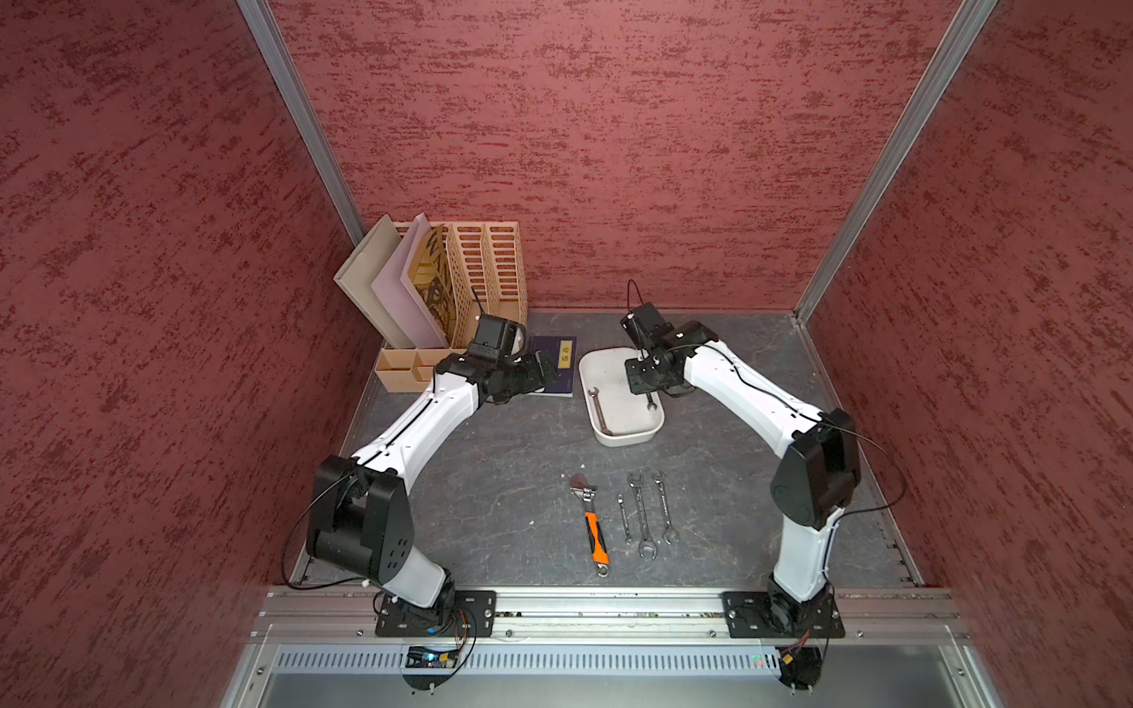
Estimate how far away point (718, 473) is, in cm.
93.1
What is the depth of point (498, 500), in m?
0.89
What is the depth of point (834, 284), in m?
1.14
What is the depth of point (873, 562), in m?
0.82
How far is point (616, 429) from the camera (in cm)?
99.4
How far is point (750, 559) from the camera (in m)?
0.83
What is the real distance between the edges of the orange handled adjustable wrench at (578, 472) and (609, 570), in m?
0.20
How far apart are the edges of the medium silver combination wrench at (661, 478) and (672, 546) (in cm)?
13.5
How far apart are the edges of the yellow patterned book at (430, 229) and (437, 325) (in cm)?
22.6
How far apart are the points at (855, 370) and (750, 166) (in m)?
0.56
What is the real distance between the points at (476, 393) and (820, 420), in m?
0.44
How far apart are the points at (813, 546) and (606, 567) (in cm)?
38.2
